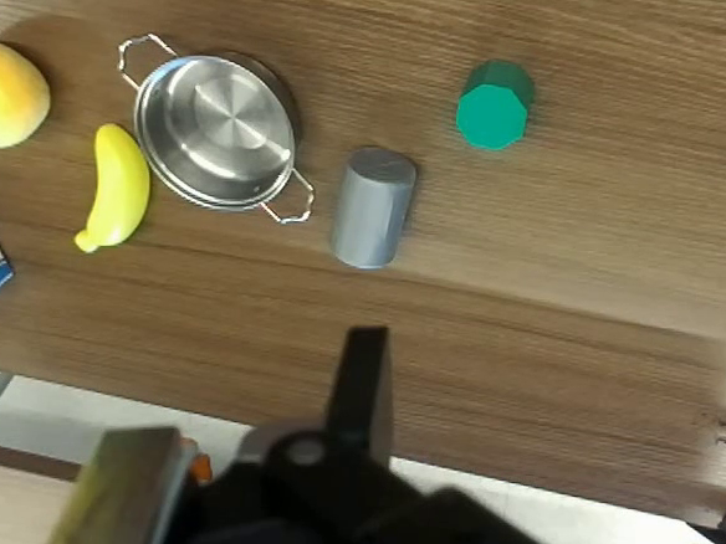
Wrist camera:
- At what distance from the camera does the green block @ <495, 111> appear?
A) 48.1 cm
B) 234.6 cm
C) 138.3 cm
D) 81.6 cm
- A)
- I'd like to know the distance between the bowl @ <214, 133> and the banana @ <117, 186>.
A) 12.4 cm
B) 7.4 cm
- B)
- What's the distance from my viewpoint to the cylinder @ <372, 210>?
A) 28.6 cm
B) 53.0 cm
C) 97.9 cm
- B)
